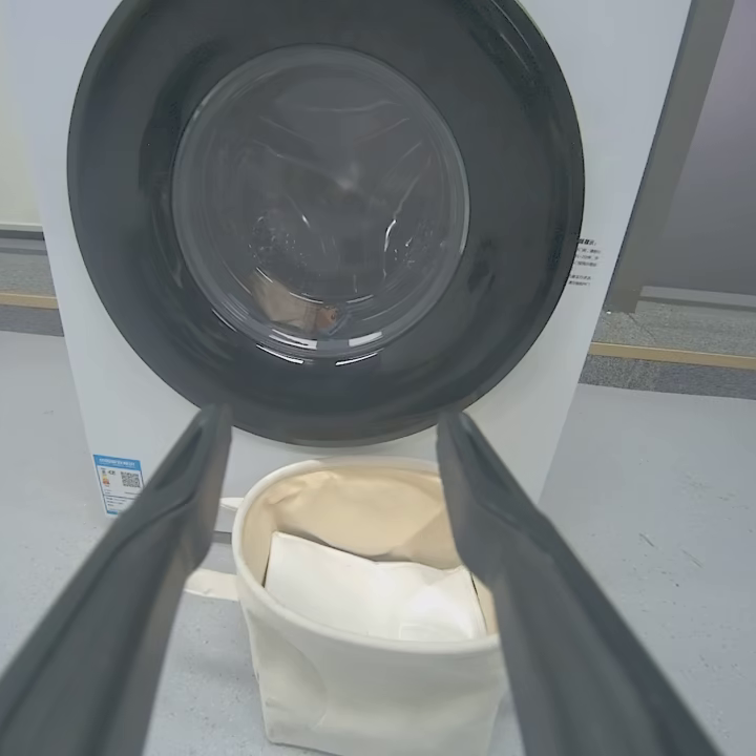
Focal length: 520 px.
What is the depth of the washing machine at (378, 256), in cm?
54.1
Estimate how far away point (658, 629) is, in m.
0.669
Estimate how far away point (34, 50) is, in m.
0.455
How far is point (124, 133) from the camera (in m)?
0.482
